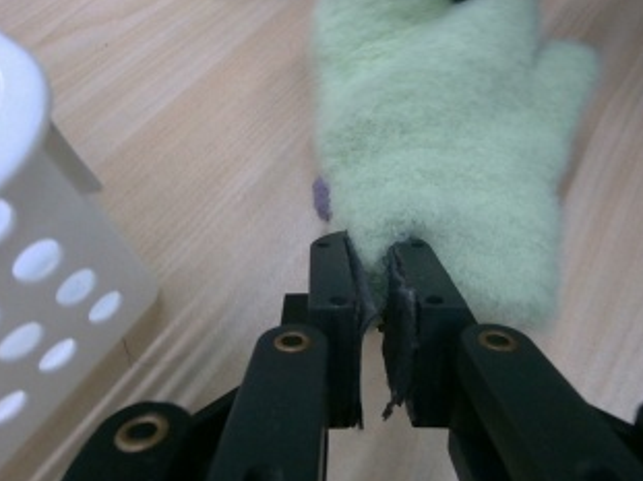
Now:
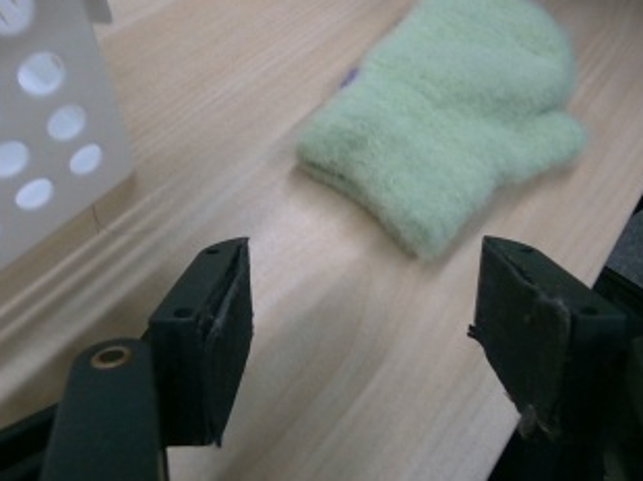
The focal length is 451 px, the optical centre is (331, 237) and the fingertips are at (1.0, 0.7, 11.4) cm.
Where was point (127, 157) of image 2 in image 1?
[150, 281]
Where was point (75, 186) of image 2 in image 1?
[99, 333]
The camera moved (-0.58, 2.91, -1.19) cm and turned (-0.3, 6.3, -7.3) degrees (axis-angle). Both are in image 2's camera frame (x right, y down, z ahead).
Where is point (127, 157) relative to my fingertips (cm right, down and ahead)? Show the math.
In image 1: (150, 281)
Lens distortion: small
Without the rotation = (150, 281) rotated by (0.3, -6.3, 7.3) degrees = (85, 253)
Disparity in y = 253 - 157 = 96 px
Pixels from centre = 253 - 237 = 16 px
Depth = (focal length * move down - pixels from centre * move ahead) / disparity = (451 * 2.91 - 16 * (-1.19)) / 96 = (1312.41 - (-19.04)) / 96 = 1331.45 / 96 = 13.9 cm
Right of the camera = (x - centre x) * depth / focal length = (127 - 331) * 13.9 / 451 = -6.3 cm
Down from the camera = (y - centre y) * depth / focal length = (157 - 237) * 13.9 / 451 = -2.5 cm
From the fingertips = (right, down, depth) - fingertips = (-6.3, -2.5, 13.9) - (1.0, 0.7, 11.4) = (-7.3, -3.2, 2.5) cm
Would the fingertips close on that exact spot? no
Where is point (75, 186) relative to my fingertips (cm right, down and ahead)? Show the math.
In image 1: (99, 333)
Lens distortion: small
Without the rotation = (99, 333) rotated by (0.3, -6.3, 7.3) degrees = (21, 301)
Disparity in y = 301 - 186 = 115 px
Pixels from centre = 301 - 237 = 64 px
Depth = (focal length * move down - pixels from centre * move ahead) / disparity = (451 * 2.91 - 64 * (-1.19)) / 115 = (1312.41 - (-76.16)) / 115 = 1388.57 / 115 = 12.1 cm
Right of the camera = (x - centre x) * depth / focal length = (75 - 331) * 12.1 / 451 = -6.9 cm
Down from the camera = (y - centre y) * depth / focal length = (186 - 237) * 12.1 / 451 = -1.4 cm
From the fingertips = (right, down, depth) - fingertips = (-6.9, -1.4, 12.1) - (1.0, 0.7, 11.4) = (-7.9, -2.1, 0.7) cm
Would the fingertips close on that exact spot? no
